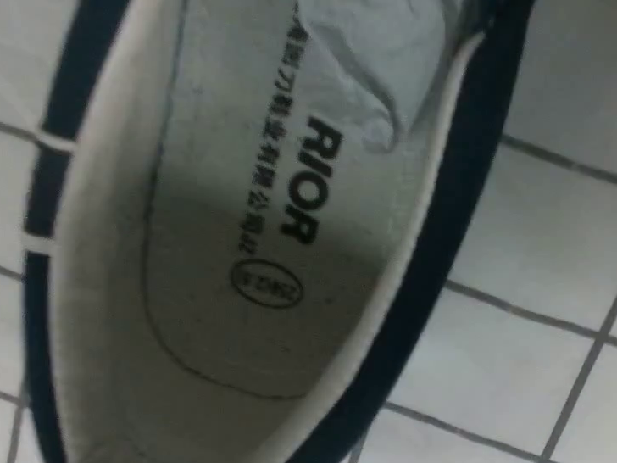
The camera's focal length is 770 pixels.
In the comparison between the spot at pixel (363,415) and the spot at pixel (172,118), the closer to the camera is the spot at pixel (363,415).
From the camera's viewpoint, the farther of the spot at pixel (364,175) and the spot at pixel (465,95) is the spot at pixel (364,175).
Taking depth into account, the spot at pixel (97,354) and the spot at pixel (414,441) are 97 mm apart.
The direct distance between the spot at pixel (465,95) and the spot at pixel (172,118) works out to 77 mm.
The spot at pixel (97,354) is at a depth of 141 mm.
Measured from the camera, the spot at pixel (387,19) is 142 mm away.
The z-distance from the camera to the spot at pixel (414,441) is 205 mm.
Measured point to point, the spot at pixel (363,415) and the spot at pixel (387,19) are 72 mm apart.
